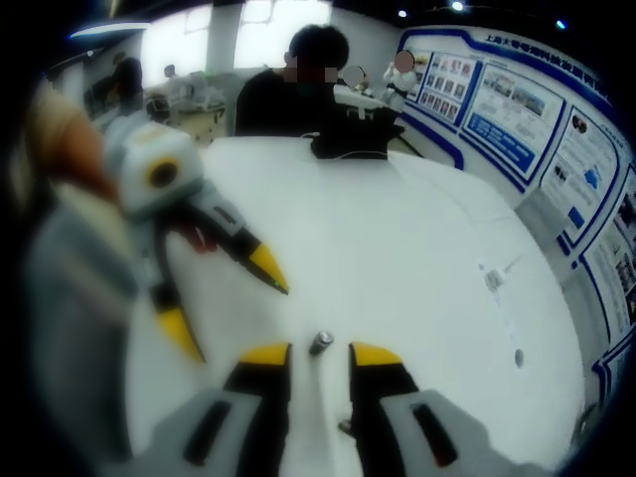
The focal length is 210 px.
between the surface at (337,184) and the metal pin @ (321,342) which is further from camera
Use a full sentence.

From the camera's viewpoint, the farther of the surface at (337,184) and the metal pin @ (321,342) is the surface at (337,184).

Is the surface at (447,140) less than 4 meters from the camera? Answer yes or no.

Yes

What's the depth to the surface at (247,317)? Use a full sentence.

The camera is separated from the surface at (247,317) by 0.215 meters.

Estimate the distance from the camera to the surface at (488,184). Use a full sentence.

From the viewpoint of this photo, the surface at (488,184) is 0.736 meters away.

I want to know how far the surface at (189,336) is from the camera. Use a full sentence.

The surface at (189,336) sits 0.120 meters from the camera.

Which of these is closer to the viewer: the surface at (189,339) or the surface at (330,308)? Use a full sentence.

For the surface at (189,339) versus the surface at (330,308), closer to the camera is the surface at (189,339).

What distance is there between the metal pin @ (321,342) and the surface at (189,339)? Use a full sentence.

In the real scene, the metal pin @ (321,342) and the surface at (189,339) are separated by 0.106 meters, point to point.

